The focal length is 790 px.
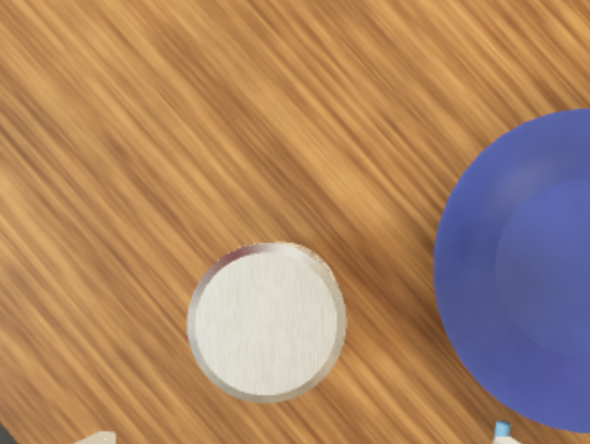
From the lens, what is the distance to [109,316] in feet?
1.489

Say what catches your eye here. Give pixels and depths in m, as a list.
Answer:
- can [266, 321]: 0.329 m

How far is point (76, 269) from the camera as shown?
1.493ft

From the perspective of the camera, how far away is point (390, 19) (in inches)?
17.83

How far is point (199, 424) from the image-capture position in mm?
451

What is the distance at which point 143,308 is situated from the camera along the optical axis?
453 mm

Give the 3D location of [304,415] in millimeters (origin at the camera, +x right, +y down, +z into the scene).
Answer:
(6, 108, 449)

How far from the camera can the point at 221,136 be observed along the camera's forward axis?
1.490 feet

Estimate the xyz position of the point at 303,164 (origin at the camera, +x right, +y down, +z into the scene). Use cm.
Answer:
(0.5, -3.3, 45.2)

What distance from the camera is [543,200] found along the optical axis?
17.47 inches

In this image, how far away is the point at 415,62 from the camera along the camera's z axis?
45.2cm
